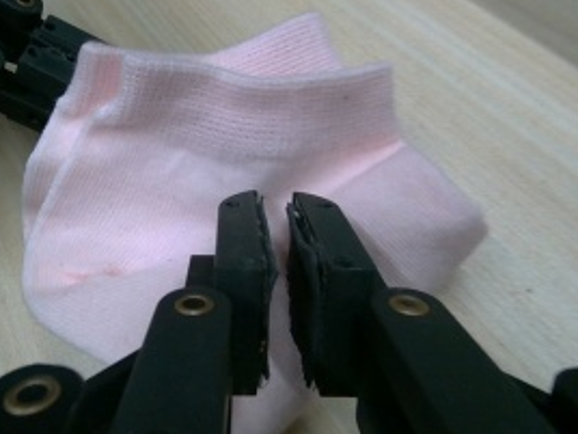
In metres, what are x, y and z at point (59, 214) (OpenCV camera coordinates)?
(-0.048, 0.000, 0.093)

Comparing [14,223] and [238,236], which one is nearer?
[238,236]

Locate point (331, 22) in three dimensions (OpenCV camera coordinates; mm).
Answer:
(14, -65, 157)

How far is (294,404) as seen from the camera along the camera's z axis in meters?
0.087

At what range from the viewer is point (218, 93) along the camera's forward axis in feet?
0.300

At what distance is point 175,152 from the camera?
3.89 inches

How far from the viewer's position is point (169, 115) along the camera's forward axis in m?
0.104

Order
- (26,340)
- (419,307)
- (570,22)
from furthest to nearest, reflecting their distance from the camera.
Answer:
(570,22)
(26,340)
(419,307)

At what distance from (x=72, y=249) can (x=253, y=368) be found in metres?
0.047

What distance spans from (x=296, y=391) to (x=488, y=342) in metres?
0.053

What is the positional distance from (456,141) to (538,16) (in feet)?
0.168

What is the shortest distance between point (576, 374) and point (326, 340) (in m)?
0.032

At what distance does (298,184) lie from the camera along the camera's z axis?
0.316ft

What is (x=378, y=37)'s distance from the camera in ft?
0.500

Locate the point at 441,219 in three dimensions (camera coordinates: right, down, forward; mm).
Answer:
(28, 0, 93)

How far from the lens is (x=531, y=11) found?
151mm

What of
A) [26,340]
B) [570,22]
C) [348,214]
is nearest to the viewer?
[348,214]

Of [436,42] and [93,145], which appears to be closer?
[93,145]

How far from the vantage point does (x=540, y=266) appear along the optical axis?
0.121 meters

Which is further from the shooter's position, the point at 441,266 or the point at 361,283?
the point at 441,266

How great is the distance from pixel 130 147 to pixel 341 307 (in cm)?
6.4

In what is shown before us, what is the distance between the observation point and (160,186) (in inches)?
3.75

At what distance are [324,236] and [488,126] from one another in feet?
0.266
